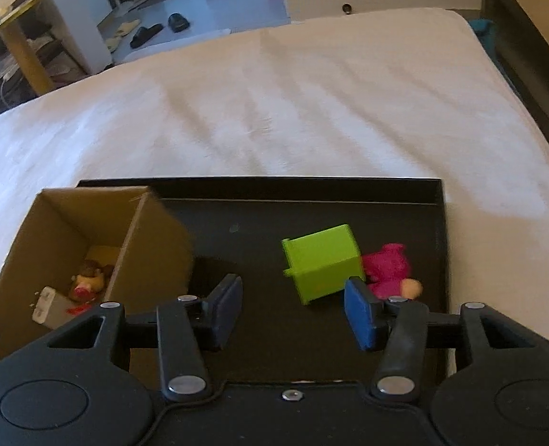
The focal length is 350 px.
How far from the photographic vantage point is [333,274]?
250 mm

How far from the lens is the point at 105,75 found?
2.236ft

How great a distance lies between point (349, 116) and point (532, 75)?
12.26 inches

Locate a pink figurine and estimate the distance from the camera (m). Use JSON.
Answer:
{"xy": [387, 269], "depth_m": 0.250}

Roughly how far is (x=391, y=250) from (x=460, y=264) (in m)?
0.066

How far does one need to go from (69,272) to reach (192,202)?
0.525 ft

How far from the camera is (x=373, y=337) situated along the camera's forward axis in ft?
0.293

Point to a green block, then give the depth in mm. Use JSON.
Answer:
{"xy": [323, 264], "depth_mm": 246}

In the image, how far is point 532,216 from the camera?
260 mm

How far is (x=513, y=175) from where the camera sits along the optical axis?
290 mm

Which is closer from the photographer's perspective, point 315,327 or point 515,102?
point 315,327

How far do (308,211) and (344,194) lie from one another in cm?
3.7

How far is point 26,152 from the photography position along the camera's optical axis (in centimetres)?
58.8

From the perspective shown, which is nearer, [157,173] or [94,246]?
[94,246]

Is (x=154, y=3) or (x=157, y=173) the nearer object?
(x=157, y=173)

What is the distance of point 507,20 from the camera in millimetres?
430

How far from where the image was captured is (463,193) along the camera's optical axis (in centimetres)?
29.9

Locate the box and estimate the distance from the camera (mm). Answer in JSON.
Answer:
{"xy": [154, 245], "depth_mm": 256}

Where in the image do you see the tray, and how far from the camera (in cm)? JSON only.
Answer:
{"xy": [244, 217], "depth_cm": 34.4}

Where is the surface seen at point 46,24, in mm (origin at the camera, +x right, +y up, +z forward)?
(-1178, 969, 1302)

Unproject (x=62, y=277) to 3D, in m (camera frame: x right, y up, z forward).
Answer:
(-0.227, -0.061, 0.328)
